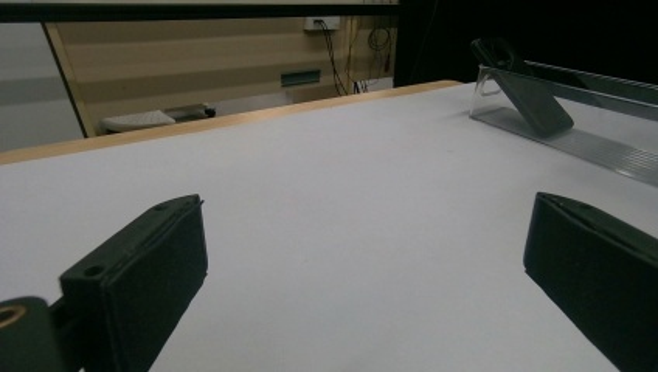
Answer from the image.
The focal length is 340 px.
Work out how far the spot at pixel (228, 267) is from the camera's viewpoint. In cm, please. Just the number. 21.6
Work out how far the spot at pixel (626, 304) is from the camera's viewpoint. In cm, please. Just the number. 6.5
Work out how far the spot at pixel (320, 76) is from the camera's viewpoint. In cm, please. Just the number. 167.5
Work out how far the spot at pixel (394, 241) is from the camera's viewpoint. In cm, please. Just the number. 24.5
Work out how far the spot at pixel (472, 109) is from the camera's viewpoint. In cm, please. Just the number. 47.8
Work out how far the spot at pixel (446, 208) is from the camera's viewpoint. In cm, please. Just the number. 28.3
